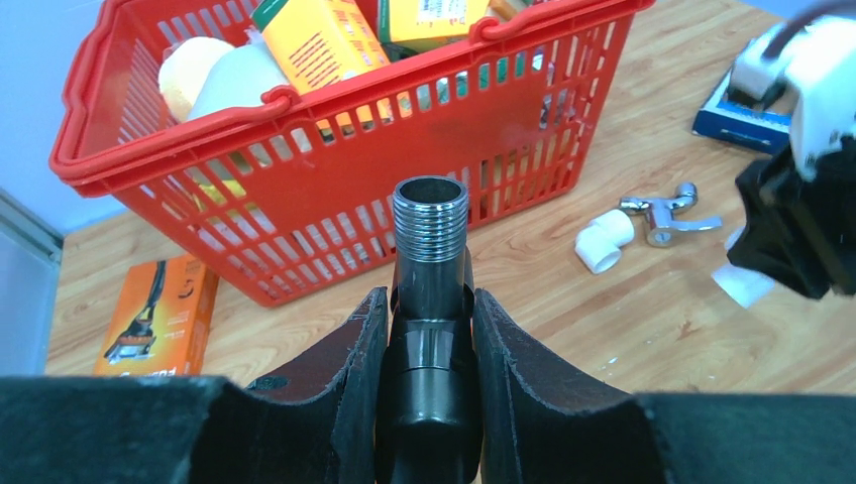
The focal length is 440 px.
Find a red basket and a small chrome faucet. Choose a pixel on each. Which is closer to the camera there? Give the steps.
Red basket: pixel (290, 237), depth ≈ 38.9 cm
Small chrome faucet: pixel (664, 227), depth ≈ 43.0 cm
Depths: 38.9 < 43.0
Closer to the camera: red basket
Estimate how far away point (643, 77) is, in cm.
63.1
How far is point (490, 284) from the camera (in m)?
0.451
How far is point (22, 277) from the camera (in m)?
0.550
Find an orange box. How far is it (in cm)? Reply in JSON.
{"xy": [155, 340], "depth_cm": 44.1}
